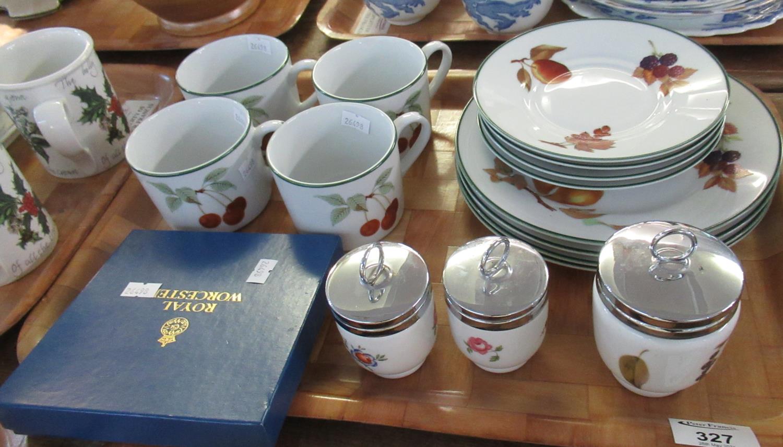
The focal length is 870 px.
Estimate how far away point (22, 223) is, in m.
0.600
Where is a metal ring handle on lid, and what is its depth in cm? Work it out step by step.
Position in the image: (668, 233)
Endpoints: (650, 249), (697, 241)
Apparent size = sqrt((697 - 650)**2 + (249 - 241)**2) = 48 px
Actual size ~ 2.5 cm
Distance from the camera = focal length * actual size / apparent size = 870 * 2.5 / 48 = 45.3 cm
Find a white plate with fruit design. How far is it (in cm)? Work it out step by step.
Position in the image: (596, 218)
Endpoints: (474, 190), (778, 166)
Apparent size = sqrt((778 - 474)**2 + (190 - 166)**2) = 305 px
Actual size ~ 18.7 cm
Distance from the camera = focal length * actual size / apparent size = 870 * 18.7 / 305 = 53.3 cm
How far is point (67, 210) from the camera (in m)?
0.672
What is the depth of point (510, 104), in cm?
57.4
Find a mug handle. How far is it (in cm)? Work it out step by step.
Position in the image: (62, 133)
Endpoints: (40, 103), (92, 172)
Apparent size = sqrt((92 - 40)**2 + (172 - 103)**2) = 86 px
Actual size ~ 6.2 cm
Distance from the camera = focal length * actual size / apparent size = 870 * 6.2 / 86 = 62.7 cm
